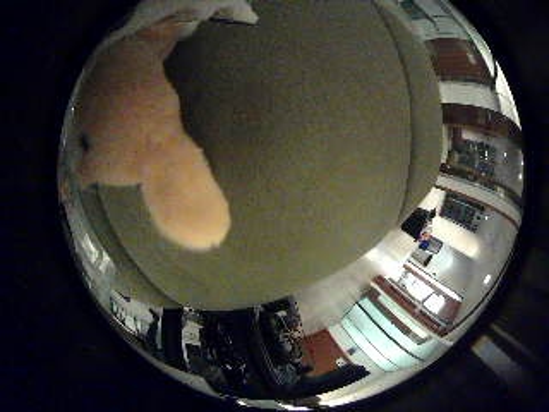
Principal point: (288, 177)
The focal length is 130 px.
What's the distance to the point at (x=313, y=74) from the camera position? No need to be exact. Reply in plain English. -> The depth is 100 millimeters.
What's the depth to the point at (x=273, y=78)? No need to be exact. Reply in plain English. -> 88 millimeters from the camera.
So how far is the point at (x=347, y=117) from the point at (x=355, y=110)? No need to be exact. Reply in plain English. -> roughly 18 millimeters
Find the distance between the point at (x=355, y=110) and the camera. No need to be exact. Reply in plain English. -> Somewhere near 129 millimeters.
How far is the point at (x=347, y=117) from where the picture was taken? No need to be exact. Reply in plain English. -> It's 126 millimeters away.
